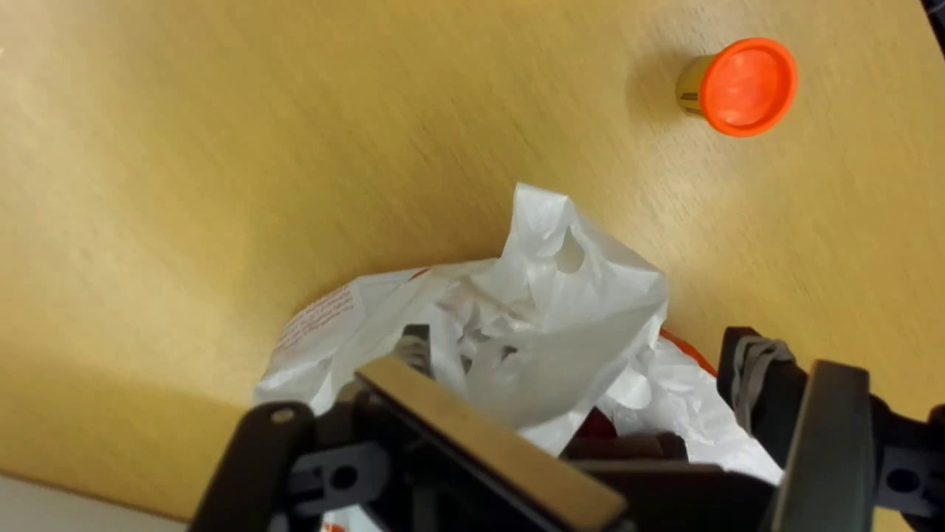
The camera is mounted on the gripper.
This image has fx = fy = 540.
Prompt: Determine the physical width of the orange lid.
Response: 5.0 centimeters.

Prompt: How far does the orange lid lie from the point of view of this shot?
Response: 29.6 centimeters.

